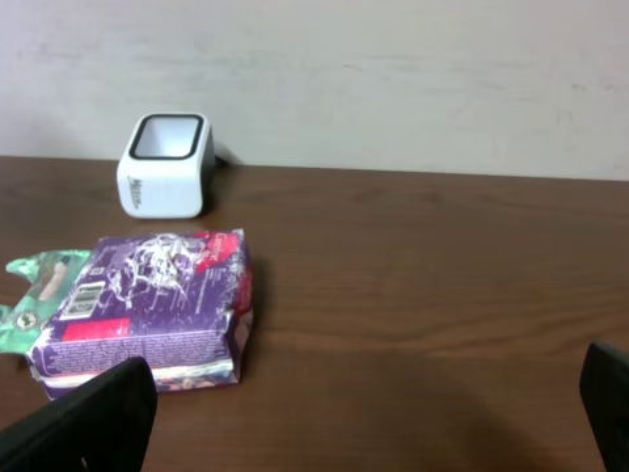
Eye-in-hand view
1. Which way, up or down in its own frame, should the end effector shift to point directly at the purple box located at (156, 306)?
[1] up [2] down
[2]
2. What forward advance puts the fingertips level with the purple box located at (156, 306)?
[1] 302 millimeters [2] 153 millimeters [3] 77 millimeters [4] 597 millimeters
[2]
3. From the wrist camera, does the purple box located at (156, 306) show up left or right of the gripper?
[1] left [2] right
[1]
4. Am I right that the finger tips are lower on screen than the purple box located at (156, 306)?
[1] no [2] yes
[2]
